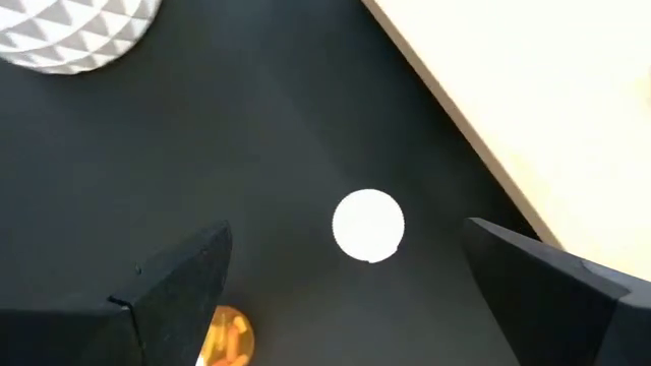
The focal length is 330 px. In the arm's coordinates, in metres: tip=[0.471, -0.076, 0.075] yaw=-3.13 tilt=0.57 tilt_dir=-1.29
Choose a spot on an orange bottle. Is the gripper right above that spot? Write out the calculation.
Orange bottle: at (224, 341)
Where the gripper would land: (366, 242)
Error right in the picture ≈ -0.074 m
Error up in the picture ≈ -0.051 m
Picture right, in the arm's axes = (cos(yaw), sin(yaw)) = (cos(-3.13), sin(-3.13)) = (-1.000, -0.012)
Picture up, in the arm's axes = (-sin(yaw), cos(yaw)) = (0.012, -1.000)
Move = error right · picture right + error up · picture up = -0.074 · (-1.000, -0.012) + (-0.051) · (0.012, -1.000) = (0.073, 0.052) m
New position = tip + move = (0.471, -0.076) + (0.073, 0.052) = (0.544, -0.024) m
Length of the move = √(0.073² + 0.052²) = 0.090 m
Lined up (within 0.02 m)? 0.090 ≥ 0.02, so no
